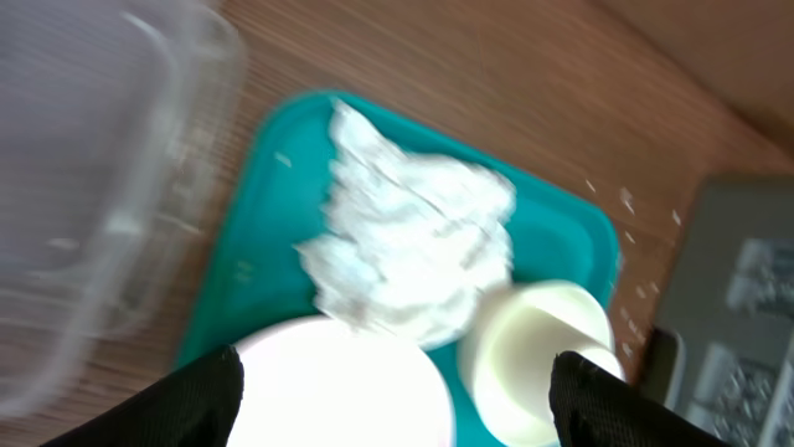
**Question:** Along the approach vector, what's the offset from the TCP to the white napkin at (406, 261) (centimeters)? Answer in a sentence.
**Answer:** Projected onto the approach axis, the distance from the fingertips to the white napkin at (406, 261) comes to 15.3 centimeters.

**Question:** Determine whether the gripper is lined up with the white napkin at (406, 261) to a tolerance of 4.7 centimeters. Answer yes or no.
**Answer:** no

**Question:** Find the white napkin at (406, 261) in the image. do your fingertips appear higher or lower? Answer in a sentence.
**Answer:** In the image, the fingertips appear lower than the white napkin at (406, 261).

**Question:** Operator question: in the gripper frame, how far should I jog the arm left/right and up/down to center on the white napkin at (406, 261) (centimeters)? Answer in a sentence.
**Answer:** To line the gripper up with the white napkin at (406, 261) in its own frame, it should move 0.6 centimeters to the right and 6.4 centimeters down.

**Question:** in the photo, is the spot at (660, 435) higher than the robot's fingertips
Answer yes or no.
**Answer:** No.

